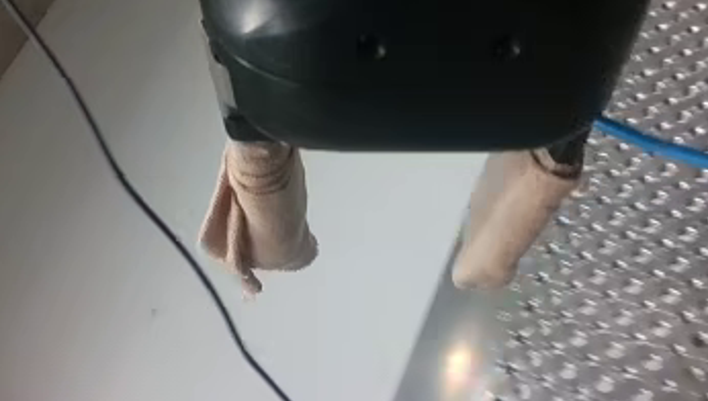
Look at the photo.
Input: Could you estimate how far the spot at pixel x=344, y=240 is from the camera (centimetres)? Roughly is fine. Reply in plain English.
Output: The depth of the spot at pixel x=344, y=240 is 131cm.
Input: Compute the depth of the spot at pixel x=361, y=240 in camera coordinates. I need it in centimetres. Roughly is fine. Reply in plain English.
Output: From the viewpoint of this photo, the spot at pixel x=361, y=240 is 130cm away.
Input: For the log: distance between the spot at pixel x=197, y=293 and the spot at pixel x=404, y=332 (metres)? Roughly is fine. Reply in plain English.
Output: The direct distance between the spot at pixel x=197, y=293 and the spot at pixel x=404, y=332 works out to 0.52m.
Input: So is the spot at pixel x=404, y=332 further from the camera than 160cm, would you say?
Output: No.
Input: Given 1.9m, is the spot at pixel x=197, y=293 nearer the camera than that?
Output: Yes.
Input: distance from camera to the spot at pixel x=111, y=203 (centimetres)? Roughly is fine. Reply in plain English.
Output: In camera coordinates, the spot at pixel x=111, y=203 has a depth of 169cm.
